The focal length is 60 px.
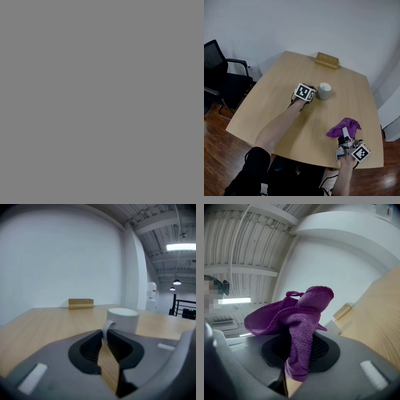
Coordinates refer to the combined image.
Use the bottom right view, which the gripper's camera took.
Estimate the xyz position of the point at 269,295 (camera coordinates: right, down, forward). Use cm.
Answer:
(-136.4, -24.2, 222.6)

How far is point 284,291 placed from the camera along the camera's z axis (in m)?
1.610

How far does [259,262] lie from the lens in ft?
3.990

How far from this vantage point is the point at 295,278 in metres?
1.220

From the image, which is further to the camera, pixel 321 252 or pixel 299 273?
pixel 299 273

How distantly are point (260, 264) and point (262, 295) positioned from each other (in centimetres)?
123.5

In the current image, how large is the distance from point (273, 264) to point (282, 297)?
1.090 metres

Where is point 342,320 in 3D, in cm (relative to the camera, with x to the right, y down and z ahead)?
(34.6, 16.0, 42.2)

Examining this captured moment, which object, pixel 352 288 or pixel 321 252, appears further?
pixel 321 252

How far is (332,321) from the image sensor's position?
0.933 ft

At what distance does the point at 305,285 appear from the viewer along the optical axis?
1059 millimetres

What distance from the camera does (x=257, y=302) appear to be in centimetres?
214.6

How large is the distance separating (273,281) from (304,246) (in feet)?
4.814

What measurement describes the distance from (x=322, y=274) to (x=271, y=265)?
159.3 centimetres

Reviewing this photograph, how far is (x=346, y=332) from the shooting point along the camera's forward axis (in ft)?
0.663

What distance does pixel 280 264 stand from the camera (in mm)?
1448

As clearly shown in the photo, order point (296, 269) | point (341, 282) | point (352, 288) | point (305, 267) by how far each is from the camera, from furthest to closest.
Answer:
point (296, 269) → point (305, 267) → point (341, 282) → point (352, 288)
